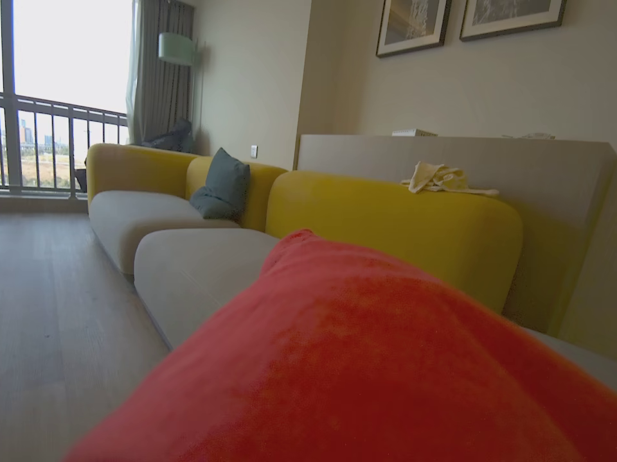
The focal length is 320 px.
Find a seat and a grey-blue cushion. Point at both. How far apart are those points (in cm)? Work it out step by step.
Seat: pixel (196, 270), depth ~ 91.4 cm
Grey-blue cushion: pixel (222, 185), depth ~ 163.7 cm
Difference across the image ~ 38.3 cm
Depth difference = 163.7 - 91.4 = 72.3 cm
Distance = sqrt(difference across the image**2 + depth difference**2) = sqrt(38.3**2 + 72.3**2) = 81.8 cm
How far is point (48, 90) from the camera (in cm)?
254.7
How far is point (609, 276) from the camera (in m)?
1.05
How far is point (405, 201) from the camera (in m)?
1.00
